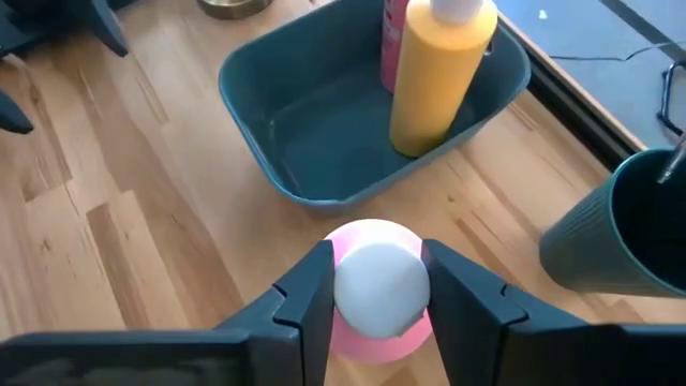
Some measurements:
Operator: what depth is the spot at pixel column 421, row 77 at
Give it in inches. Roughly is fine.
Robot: It's about 8in away.
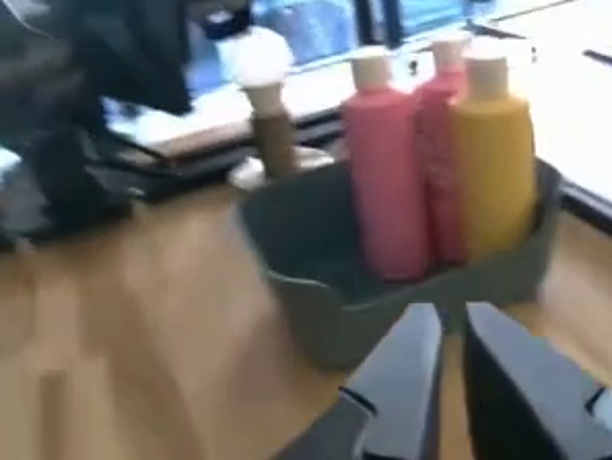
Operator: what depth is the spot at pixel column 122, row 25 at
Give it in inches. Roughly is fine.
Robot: It's about 17in away.
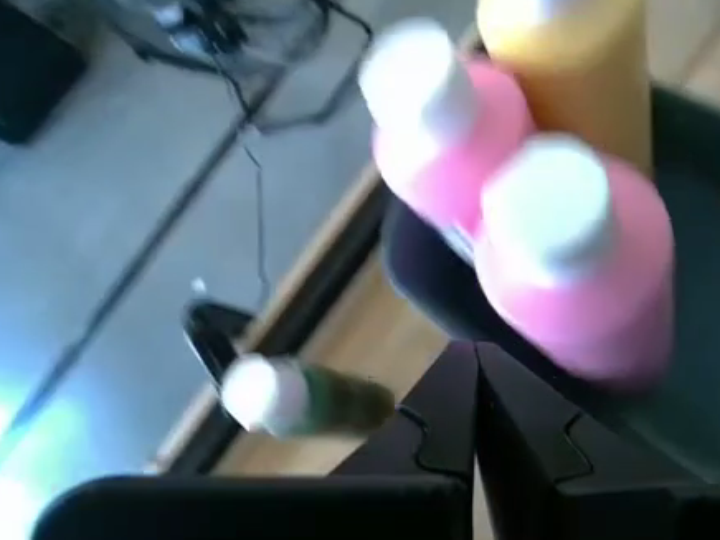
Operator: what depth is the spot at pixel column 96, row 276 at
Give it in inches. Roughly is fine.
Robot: It's about 75in away.
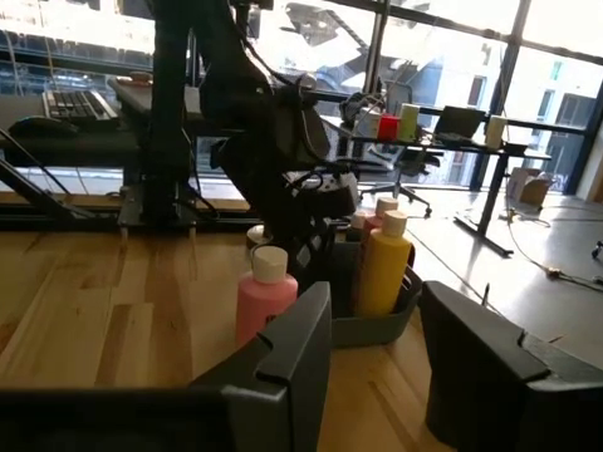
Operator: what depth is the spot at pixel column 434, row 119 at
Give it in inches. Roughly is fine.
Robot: It's about 151in away.
